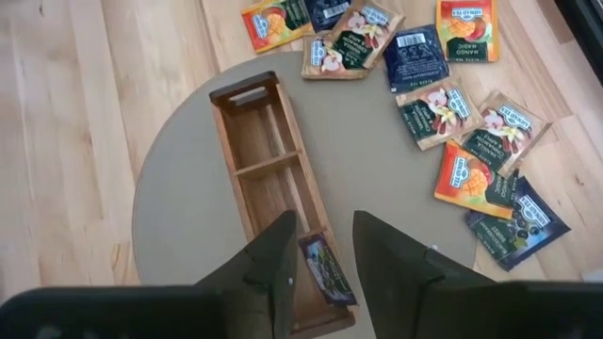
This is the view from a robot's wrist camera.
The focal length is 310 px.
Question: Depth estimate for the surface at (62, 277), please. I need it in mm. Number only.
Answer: 354

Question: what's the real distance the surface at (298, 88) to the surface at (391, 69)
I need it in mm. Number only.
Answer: 108

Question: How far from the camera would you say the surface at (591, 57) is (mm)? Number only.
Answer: 319

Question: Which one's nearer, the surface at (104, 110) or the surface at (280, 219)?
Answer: surface at (280, 219)

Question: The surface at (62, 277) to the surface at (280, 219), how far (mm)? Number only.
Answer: 393

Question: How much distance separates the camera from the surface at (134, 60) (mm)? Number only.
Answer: 395

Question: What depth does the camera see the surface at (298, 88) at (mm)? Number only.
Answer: 358

